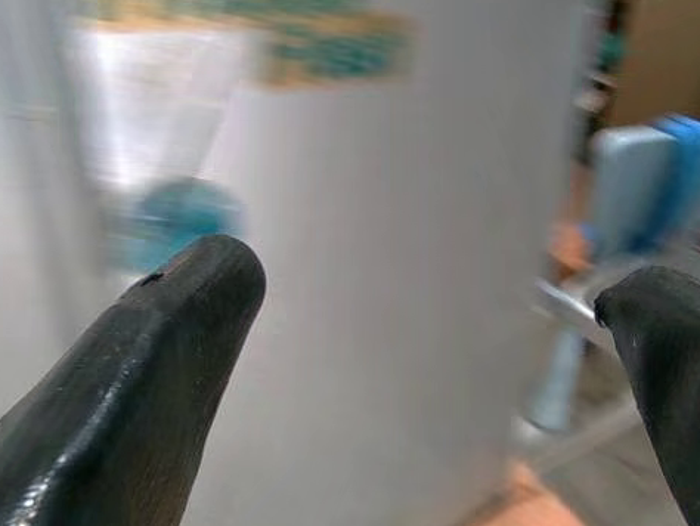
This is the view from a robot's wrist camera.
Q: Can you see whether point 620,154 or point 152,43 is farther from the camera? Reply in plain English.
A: Between point 620,154 and point 152,43, the object deeper in the scene is point 620,154.
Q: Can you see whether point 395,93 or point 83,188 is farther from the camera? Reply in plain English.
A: Between point 395,93 and point 83,188, the object deeper in the scene is point 395,93.
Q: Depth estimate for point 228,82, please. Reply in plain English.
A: The z-distance from the camera to point 228,82 is 36.7cm.
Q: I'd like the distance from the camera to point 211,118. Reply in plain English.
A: Point 211,118 appears at a camera distance of 37.2cm.
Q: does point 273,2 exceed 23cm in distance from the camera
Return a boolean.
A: True
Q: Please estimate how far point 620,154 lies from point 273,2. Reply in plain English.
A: The Euclidean distance from point 620,154 to point 273,2 measures 72.8cm.
